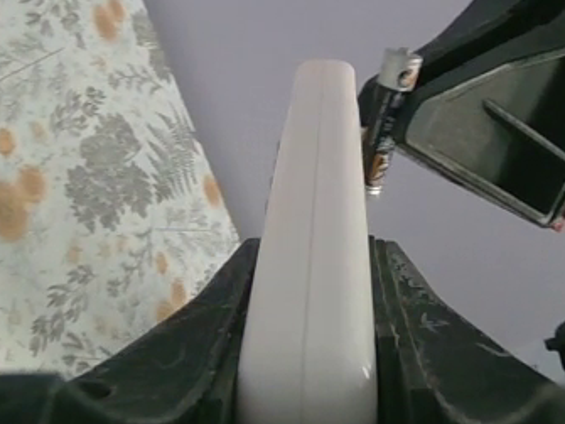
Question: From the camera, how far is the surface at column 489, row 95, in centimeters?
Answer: The depth is 21.3 cm.

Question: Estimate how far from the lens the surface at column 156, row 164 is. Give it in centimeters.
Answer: Roughly 77.4 cm from the viewpoint.

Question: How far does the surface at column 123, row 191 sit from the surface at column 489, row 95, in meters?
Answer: ~0.533 m

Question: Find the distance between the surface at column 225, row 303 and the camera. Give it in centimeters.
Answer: It's about 11.0 cm away.

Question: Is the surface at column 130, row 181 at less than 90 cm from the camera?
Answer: yes

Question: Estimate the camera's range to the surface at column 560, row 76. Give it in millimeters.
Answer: 231 mm.

